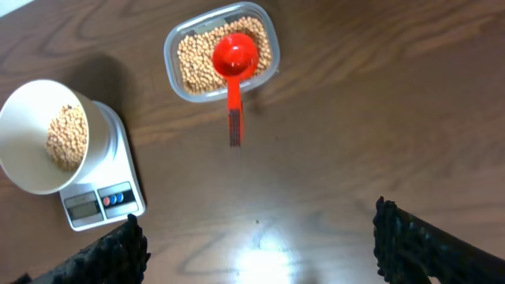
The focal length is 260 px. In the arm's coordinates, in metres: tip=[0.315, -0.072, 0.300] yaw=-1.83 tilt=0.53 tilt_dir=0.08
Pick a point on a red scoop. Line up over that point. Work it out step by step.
Red scoop: at (235, 51)
Going straight down, the gripper lands at: (288, 176)
Offset right in the picture ≈ -0.070 m
Offset up in the picture ≈ 0.177 m
Picture right, in the arm's axes = (cos(yaw), sin(yaw)) = (cos(-1.83), sin(-1.83)) = (-0.256, -0.967)
Picture up, in the arm's axes = (-sin(yaw), cos(yaw)) = (0.967, -0.256)
Move = offset right × picture right + offset up × picture up = -0.070 × (-0.256, -0.967) + 0.177 × (0.967, -0.256) = (0.189, 0.022) m
Goal = tip + move = (0.315, -0.072) + (0.189, 0.022) = (0.504, -0.050) m
Length of the move = √(0.189² + 0.022²) = 0.190 m
Already lined up (within 0.02 m)? 0.190 ≥ 0.02, so no
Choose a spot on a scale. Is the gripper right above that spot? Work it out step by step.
Scale: at (102, 197)
Going straight down, the gripper lands at: (288, 176)
Offset right in the picture ≈ -0.319 m
Offset up in the picture ≈ -0.043 m
Picture right, in the arm's axes = (cos(yaw), sin(yaw)) = (cos(-1.83), sin(-1.83)) = (-0.256, -0.967)
Picture up, in the arm's axes = (-sin(yaw), cos(yaw)) = (0.967, -0.256)
Move = offset right × picture right + offset up × picture up = -0.319 × (-0.256, -0.967) + (-0.043) × (0.967, -0.256) = (0.040, 0.319) m
Goal = tip + move = (0.315, -0.072) + (0.040, 0.319) = (0.355, 0.247) m
Length of the move = √(0.040² + 0.319²) = 0.321 m
Lined up (within 0.02 m)? 0.321 ≥ 0.02, so no
